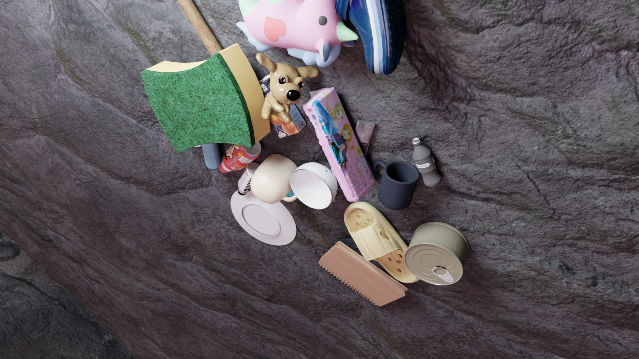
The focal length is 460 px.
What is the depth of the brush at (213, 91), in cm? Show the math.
Edges: (154, 114), (260, 88)
True span across the view ≈ 23.3 cm
Span in pixels = √((260 - 154)² + (114 - 88)²) = 109 px
Distance = focal length · true span / span in pixels = 460 · 23.3 / 109 = 98.3 cm
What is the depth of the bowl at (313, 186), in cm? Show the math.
Edges: (290, 185), (338, 185)
True span across the view ≈ 11.0 cm
Span in pixels = 338 - 290 = 48 px
Distance = focal length · true span / span in pixels = 460 · 11.0 / 48 = 105.4 cm
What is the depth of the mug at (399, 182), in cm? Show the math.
Edges: (396, 160), (396, 210)
True span across the view ≈ 10.5 cm
Span in pixels = 210 - 160 = 50 px
Distance = focal length · true span / span in pixels = 460 · 10.5 / 50 = 96.6 cm
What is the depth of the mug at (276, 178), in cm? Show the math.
Edges: (285, 156), (261, 201)
True span across the view ≈ 12.1 cm
Span in pixels = √((285 - 261)² + (201 - 156)²) = 51 px
Distance = focal length · true span / span in pixels = 460 · 12.1 / 51 = 109.1 cm
